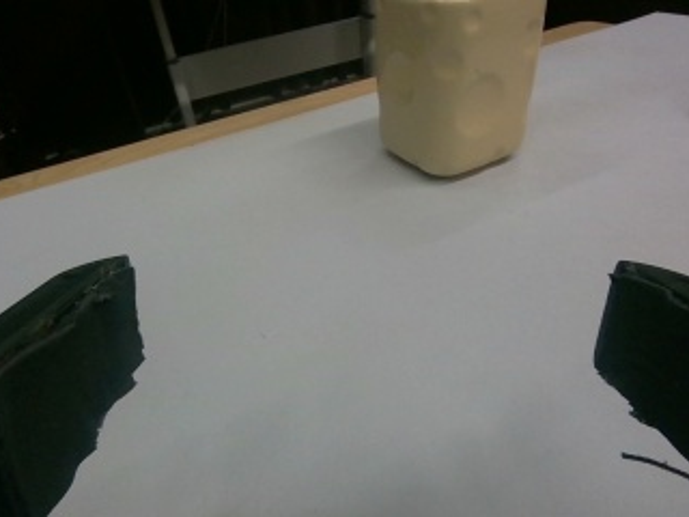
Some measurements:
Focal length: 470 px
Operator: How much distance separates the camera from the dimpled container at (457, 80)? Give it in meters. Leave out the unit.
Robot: 0.27
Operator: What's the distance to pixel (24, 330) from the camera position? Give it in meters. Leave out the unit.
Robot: 0.06
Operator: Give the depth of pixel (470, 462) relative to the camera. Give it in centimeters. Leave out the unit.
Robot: 17
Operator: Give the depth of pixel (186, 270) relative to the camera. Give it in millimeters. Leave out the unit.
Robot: 266
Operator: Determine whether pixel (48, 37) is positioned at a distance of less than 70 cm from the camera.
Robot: No.
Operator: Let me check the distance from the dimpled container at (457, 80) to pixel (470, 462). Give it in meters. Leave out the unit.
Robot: 0.21
